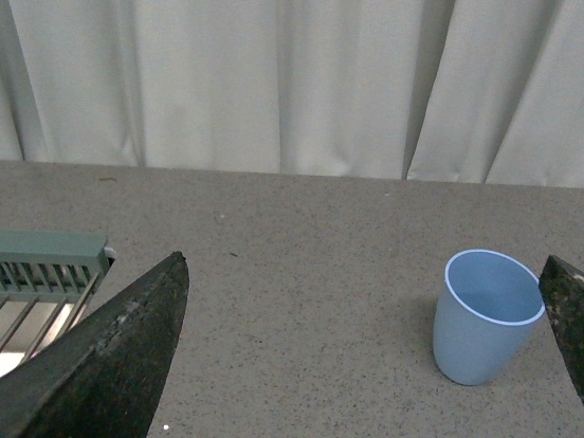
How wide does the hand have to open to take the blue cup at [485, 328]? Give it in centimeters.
7.7 cm.
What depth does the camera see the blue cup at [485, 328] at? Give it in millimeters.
320 mm.
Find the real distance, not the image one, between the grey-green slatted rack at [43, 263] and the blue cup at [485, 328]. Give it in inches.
18.2 in.
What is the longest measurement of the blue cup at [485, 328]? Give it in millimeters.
120 mm.
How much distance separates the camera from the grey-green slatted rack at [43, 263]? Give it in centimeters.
47.1 cm.
